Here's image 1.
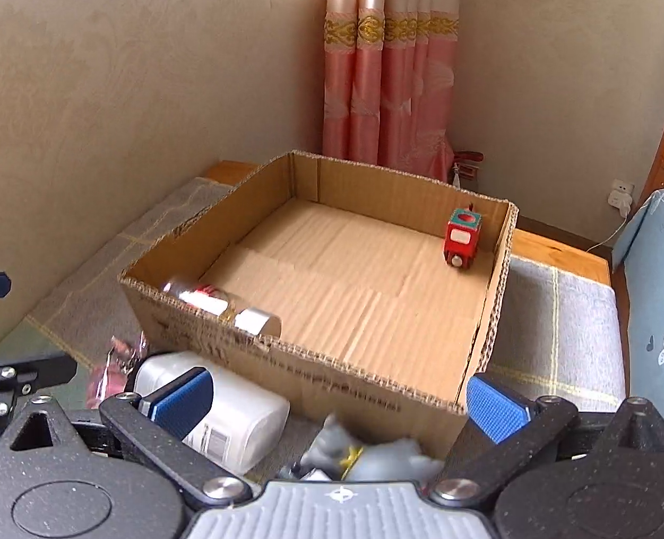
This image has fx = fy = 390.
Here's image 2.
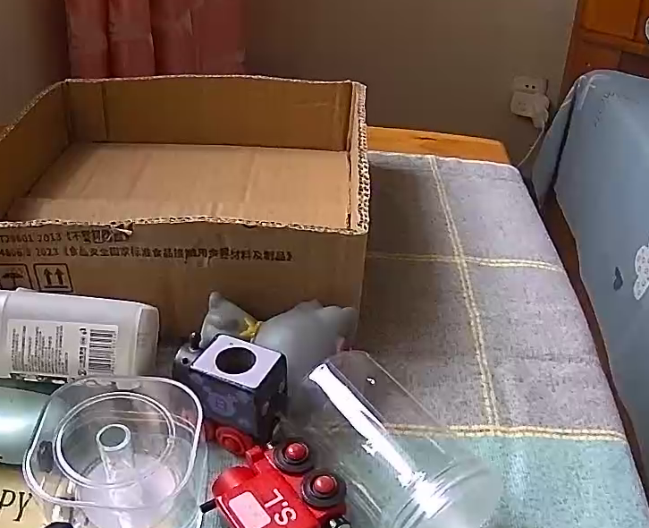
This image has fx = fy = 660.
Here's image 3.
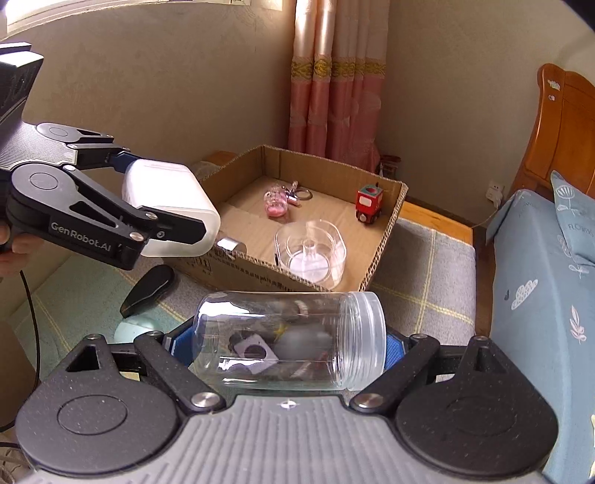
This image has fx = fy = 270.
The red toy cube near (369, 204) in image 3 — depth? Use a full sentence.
From the lens, the red toy cube near (369, 204) in image 3 is about 0.369 m away.
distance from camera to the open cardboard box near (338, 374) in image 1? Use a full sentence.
The open cardboard box near (338, 374) in image 1 has a depth from the camera of 0.209 m.
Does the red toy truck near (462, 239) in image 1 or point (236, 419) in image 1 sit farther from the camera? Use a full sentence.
Comparing point (236, 419) in image 1 and the red toy truck near (462, 239) in image 1, the more distant object is the red toy truck near (462, 239) in image 1.
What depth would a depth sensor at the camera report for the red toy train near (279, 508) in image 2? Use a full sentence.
The camera is separated from the red toy train near (279, 508) in image 2 by 0.250 m.
